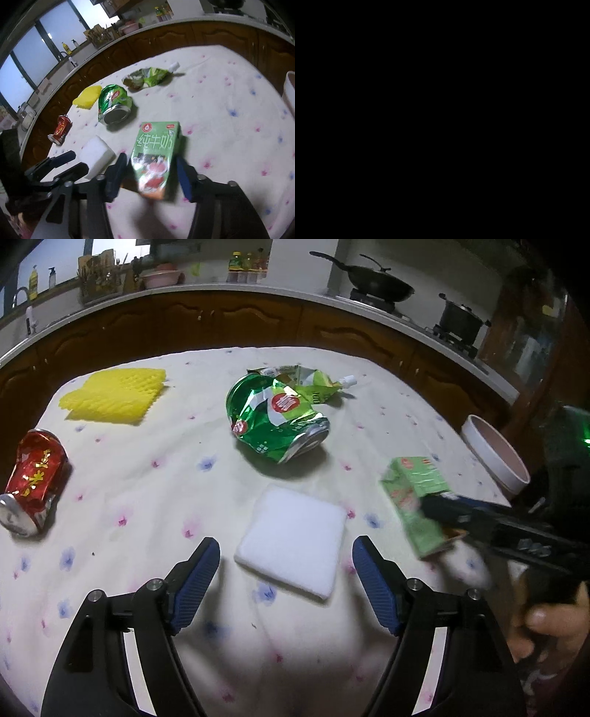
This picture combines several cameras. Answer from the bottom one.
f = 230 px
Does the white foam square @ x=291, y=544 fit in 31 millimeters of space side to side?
nope
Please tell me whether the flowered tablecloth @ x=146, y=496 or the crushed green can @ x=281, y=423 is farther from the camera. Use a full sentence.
Comparing how far the flowered tablecloth @ x=146, y=496 and the crushed green can @ x=281, y=423 are from the camera, the farther is the crushed green can.
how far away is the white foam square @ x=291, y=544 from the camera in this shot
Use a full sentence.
The depth of the white foam square @ x=291, y=544 is 123 millimeters.
